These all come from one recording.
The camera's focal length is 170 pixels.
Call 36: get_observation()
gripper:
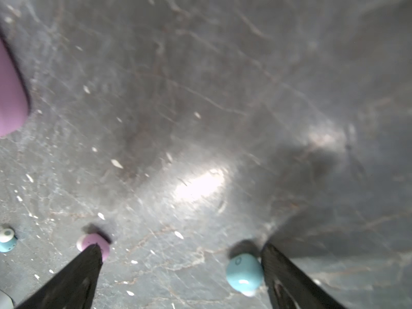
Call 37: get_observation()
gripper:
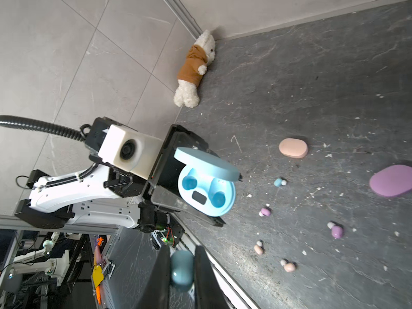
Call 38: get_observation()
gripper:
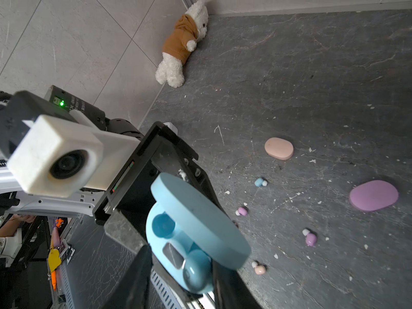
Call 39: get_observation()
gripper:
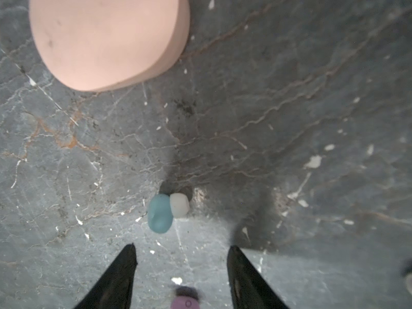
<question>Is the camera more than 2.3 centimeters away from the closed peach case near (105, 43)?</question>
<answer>Yes.</answer>
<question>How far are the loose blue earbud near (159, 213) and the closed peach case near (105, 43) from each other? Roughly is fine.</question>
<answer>Approx. 7 centimeters.</answer>
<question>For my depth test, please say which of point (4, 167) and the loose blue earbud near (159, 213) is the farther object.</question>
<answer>Point (4, 167).</answer>
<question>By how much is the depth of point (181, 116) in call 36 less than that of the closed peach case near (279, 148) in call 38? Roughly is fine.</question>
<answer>35 centimeters.</answer>
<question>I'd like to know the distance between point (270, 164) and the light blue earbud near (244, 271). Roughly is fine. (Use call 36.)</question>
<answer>Approx. 6 centimeters.</answer>
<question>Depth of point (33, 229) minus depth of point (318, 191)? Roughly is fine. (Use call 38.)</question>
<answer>Approx. 54 centimeters.</answer>
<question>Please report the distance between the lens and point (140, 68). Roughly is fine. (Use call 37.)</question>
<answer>Approx. 73 centimeters.</answer>
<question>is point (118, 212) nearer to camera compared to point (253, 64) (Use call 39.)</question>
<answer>No.</answer>
